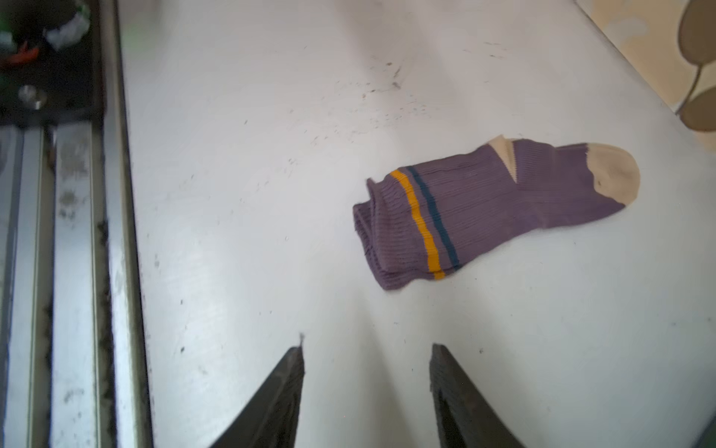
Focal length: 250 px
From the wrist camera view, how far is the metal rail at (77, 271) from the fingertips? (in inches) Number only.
8
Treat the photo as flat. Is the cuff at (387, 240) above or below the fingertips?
above
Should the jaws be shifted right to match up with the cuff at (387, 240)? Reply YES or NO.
YES
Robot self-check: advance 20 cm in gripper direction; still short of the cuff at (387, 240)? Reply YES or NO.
NO
